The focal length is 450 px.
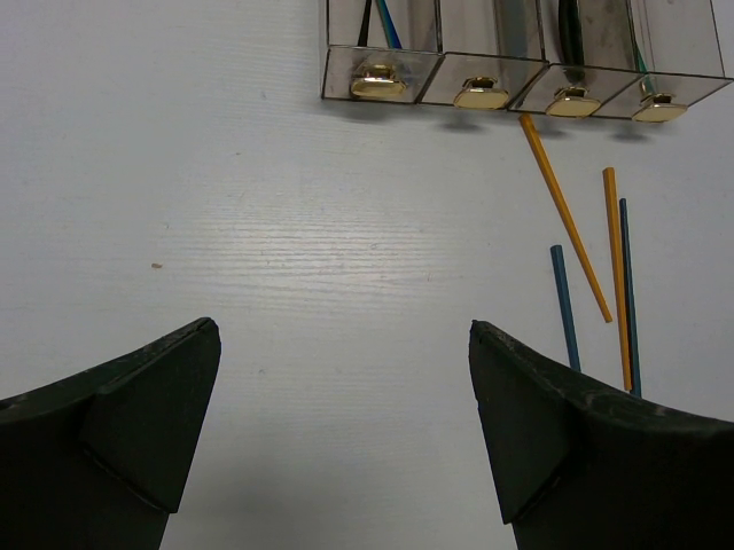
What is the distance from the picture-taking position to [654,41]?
1.382 ft

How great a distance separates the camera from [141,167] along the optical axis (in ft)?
1.060

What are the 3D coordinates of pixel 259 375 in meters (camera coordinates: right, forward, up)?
(-0.069, 0.316, -0.067)

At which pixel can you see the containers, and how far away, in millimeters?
(440, 76), 330 millimeters

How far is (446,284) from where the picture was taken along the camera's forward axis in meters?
0.349

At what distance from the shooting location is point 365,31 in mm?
367

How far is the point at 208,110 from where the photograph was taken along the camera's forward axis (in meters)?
0.338

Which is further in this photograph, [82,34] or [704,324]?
[704,324]

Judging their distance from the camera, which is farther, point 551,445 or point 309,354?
point 309,354

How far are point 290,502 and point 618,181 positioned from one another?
1.223 ft

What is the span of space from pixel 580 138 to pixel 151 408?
406 millimetres

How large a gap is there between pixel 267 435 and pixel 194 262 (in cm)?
13.2

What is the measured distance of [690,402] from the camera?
1.214 ft

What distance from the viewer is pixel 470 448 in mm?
334

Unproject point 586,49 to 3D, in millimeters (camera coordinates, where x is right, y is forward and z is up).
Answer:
(202, 394, 203)

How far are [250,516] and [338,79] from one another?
0.313 metres

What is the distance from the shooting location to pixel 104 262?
0.310m

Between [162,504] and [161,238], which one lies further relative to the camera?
[161,238]
